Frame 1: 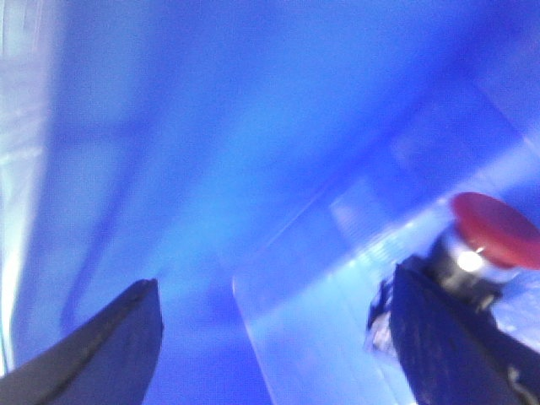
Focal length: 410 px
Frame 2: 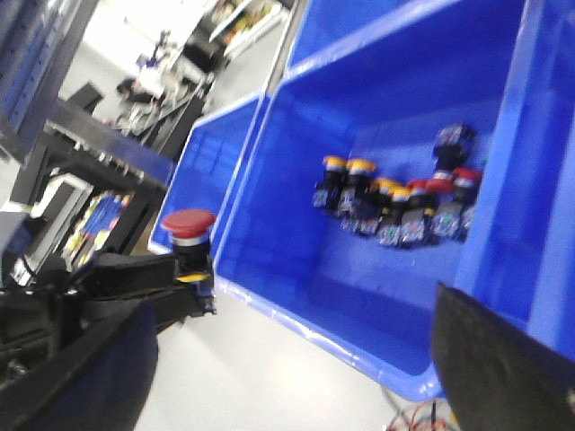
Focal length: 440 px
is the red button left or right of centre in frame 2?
Left

